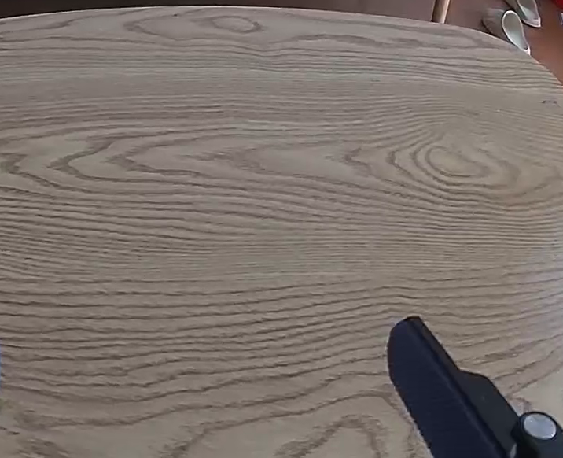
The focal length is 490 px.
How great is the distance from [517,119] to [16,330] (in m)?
0.387

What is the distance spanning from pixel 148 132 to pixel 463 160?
0.217 meters

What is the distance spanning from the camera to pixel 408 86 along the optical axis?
36.7 cm

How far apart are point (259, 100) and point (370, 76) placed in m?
0.099

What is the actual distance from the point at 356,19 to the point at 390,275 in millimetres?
281

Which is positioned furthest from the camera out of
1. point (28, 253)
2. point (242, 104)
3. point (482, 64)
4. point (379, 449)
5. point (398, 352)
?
point (482, 64)

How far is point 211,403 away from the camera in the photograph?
0.672ft

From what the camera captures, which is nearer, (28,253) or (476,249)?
(28,253)

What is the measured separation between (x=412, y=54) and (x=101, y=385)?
359mm

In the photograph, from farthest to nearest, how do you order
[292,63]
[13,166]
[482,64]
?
[482,64], [292,63], [13,166]

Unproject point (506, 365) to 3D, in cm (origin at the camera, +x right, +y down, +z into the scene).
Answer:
(12.2, 7.2, 23.1)

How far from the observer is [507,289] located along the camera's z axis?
0.850 feet

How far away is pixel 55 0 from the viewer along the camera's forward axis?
4.224 ft

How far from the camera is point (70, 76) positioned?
0.333m

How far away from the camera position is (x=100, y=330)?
0.217 m

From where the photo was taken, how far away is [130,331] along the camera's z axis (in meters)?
0.220

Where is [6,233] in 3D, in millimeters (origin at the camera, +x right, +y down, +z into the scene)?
(-153, 4, 242)

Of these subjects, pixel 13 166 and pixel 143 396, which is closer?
pixel 143 396

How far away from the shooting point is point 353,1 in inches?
56.10

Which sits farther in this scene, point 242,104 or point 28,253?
point 242,104

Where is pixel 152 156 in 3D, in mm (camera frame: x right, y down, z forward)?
(-79, -45, 290)

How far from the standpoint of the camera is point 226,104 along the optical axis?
0.329 meters

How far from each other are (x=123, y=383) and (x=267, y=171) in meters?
0.151
